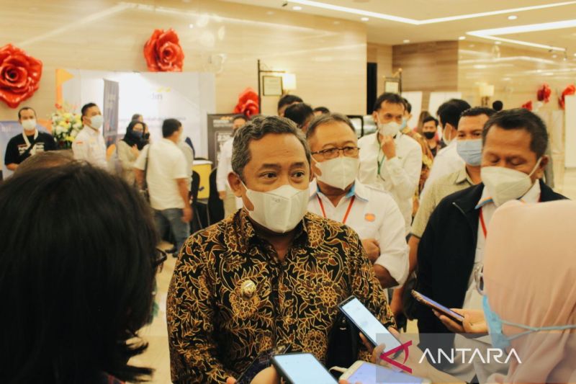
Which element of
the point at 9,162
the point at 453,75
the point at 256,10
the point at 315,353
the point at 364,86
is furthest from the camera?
the point at 453,75

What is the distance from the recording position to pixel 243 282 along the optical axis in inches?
64.1

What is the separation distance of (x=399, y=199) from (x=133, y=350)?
9.82ft

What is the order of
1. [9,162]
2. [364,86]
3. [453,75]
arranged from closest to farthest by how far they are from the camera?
[9,162], [364,86], [453,75]

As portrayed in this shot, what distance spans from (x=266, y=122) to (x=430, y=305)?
0.85m

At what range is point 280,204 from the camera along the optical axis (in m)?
1.78

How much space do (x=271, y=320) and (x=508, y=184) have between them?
1217 mm

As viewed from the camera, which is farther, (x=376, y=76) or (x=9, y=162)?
(x=376, y=76)

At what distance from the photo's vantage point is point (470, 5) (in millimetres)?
11062

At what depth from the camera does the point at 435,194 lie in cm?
283

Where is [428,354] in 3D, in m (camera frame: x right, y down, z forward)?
(0.48, 0.56, 1.77)

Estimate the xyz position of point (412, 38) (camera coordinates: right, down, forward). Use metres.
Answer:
(3.88, -4.77, 15.91)

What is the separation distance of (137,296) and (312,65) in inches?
461

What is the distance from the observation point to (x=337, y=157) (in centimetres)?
261

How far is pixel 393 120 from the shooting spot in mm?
4473

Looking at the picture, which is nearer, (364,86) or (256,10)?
(256,10)

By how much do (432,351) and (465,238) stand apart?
1.81 feet

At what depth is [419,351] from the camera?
5.75ft

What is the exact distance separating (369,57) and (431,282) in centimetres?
1529

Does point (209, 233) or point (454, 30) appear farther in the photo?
point (454, 30)

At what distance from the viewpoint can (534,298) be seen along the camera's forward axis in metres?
1.05

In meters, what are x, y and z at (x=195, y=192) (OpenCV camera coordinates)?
(-1.32, 0.00, 7.29)

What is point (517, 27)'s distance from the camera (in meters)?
14.4
